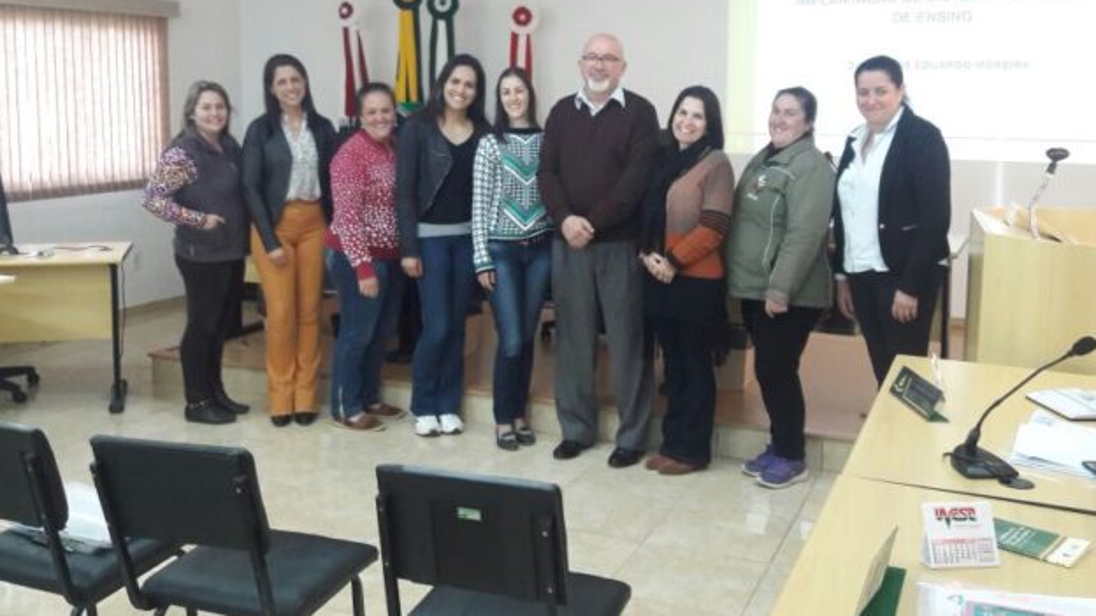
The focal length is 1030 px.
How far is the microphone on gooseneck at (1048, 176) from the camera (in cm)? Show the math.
Endpoints: (1062, 146), (1029, 232)
Actual size ≈ 23.2 cm
Apparent size = √((1062 - 1029)² + (232 - 146)²) = 92 px
Depth = focal length · actual size / apparent size = 1030 · 23.2 / 92 = 259.7 cm
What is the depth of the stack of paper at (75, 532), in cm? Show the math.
Endpoints: (9, 521), (110, 547)
Actual size ≈ 23.0 cm
Apparent size = √((110 - 9)² + (547 - 521)²) = 104 px
Depth = focal length · actual size / apparent size = 1030 · 23.0 / 104 = 227.8 cm
